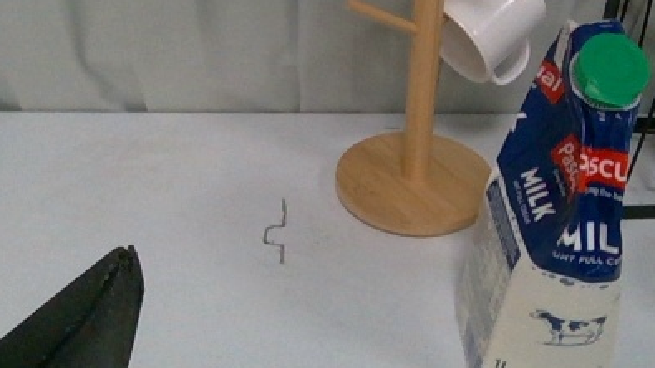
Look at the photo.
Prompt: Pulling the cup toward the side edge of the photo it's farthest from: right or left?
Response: Left

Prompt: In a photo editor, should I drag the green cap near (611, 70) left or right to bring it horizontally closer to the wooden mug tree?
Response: Left

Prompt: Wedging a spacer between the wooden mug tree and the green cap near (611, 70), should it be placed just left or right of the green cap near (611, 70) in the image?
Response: Left

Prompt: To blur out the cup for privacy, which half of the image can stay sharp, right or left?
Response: Left

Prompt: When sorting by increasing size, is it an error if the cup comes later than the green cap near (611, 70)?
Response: No

